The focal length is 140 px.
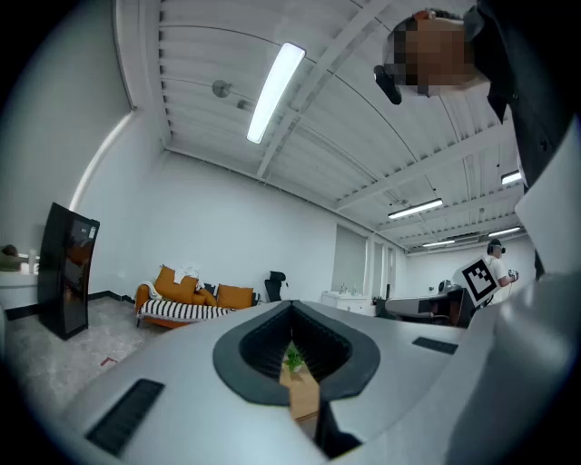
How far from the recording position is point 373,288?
3677mm

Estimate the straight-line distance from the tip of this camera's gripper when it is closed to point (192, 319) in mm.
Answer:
1766

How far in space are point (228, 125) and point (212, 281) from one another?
238.5 cm

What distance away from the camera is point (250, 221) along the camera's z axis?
2392 mm

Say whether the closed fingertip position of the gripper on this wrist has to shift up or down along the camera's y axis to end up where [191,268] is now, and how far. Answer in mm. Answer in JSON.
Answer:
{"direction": "down", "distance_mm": 462}

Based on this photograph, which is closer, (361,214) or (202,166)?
(202,166)

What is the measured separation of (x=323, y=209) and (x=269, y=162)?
166.6 centimetres

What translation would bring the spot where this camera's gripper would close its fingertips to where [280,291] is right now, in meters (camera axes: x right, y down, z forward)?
(-0.137, 0.927, 2.101)

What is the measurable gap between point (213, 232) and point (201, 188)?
0.840 meters

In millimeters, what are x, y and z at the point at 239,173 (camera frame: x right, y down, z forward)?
(-964, -1174, 2476)

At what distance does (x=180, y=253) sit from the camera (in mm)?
1785

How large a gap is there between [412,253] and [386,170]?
4729mm

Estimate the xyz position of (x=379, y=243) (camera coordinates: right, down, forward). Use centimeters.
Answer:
(316.5, 34.6, 425.2)

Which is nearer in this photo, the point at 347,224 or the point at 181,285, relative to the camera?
the point at 181,285

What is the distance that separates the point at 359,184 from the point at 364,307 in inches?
103.16

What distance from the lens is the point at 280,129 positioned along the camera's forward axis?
149.3 centimetres

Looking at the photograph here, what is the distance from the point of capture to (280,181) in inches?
104.33

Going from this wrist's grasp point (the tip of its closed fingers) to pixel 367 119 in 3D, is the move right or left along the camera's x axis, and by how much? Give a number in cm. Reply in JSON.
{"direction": "right", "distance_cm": 94.3}

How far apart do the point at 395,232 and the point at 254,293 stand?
4.801 m

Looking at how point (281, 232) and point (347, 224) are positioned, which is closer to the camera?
point (281, 232)

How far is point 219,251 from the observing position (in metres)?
2.068

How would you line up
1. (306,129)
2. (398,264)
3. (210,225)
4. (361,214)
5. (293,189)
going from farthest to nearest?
(398,264), (361,214), (293,189), (210,225), (306,129)

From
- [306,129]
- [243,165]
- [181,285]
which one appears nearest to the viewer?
[181,285]

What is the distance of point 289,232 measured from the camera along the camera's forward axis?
8.797ft

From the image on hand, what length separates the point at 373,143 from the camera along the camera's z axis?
1.527m

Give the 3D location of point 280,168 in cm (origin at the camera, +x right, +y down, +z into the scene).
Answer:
(-16.1, -123.2, 243.4)

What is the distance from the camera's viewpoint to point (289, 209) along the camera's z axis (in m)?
2.795
